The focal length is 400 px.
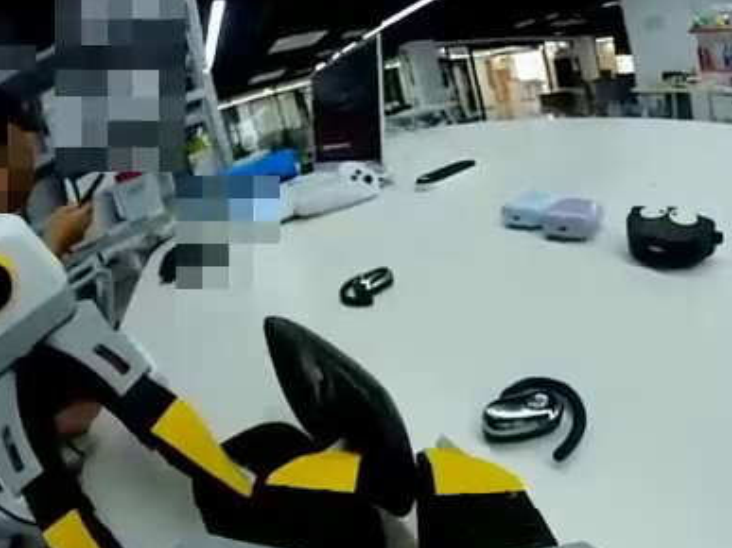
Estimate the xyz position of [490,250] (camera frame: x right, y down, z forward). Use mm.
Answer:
(103, -19, 320)

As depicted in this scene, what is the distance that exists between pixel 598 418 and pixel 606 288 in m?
0.112

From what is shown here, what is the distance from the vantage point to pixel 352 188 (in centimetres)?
57.4

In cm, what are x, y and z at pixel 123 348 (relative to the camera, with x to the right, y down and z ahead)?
(-11.4, 3.5, 16.1)

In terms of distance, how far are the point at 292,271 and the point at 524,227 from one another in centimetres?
22.8

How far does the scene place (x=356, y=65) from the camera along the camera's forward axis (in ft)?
2.119

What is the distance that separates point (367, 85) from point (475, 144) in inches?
14.07

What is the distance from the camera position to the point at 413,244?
377mm

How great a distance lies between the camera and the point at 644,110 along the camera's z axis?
3165mm

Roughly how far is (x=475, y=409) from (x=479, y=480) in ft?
0.289

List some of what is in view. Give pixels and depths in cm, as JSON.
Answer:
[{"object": "case lid", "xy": [341, 384], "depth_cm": 11.3}]

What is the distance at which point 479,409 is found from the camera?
0.548 feet

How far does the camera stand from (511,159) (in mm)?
635

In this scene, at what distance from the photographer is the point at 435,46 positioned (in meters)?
4.764

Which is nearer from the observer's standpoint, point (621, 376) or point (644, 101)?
point (621, 376)

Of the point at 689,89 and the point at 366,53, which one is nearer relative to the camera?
the point at 366,53

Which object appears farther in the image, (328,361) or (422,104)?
(422,104)

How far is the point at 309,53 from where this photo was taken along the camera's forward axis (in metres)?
4.963
